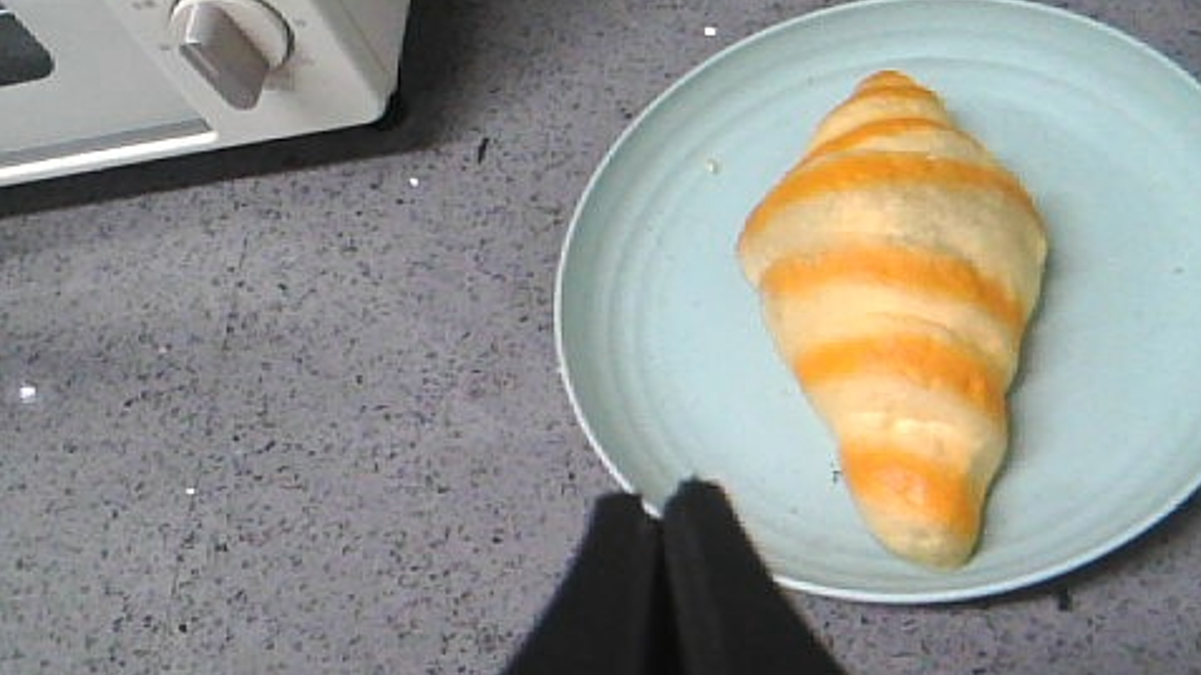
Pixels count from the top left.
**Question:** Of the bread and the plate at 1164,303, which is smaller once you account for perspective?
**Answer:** bread

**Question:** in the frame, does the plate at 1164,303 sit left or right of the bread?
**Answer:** right

